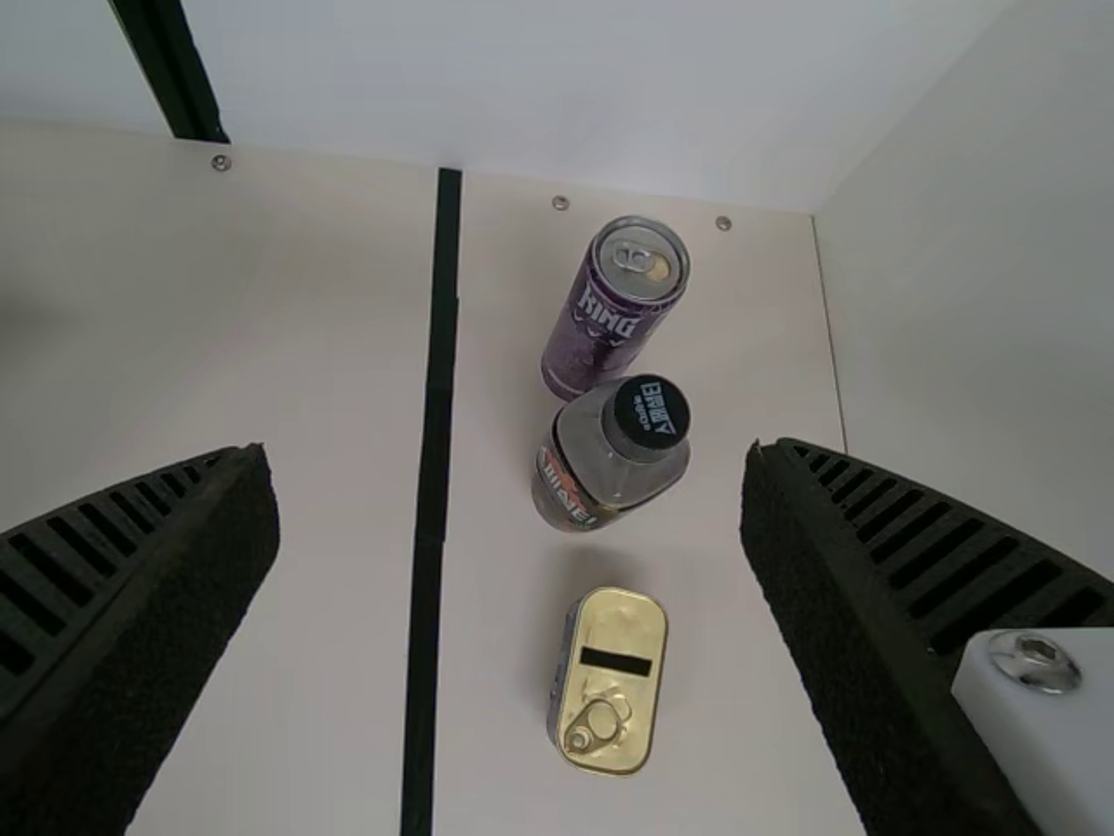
Side to side, the width of the can @ (x=632, y=277) is about 52 mm.
The distance between the lens and the can @ (x=632, y=277) is 363 mm.
